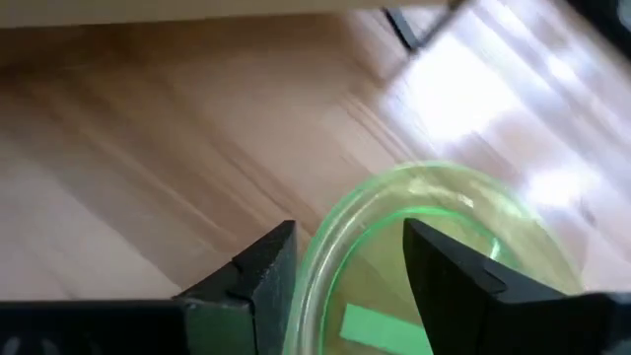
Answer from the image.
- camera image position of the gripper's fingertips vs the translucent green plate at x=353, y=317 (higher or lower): higher
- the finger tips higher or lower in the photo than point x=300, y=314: higher
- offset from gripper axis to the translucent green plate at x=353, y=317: 2mm to the right, then 43mm down
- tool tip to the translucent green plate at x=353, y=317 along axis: 5mm
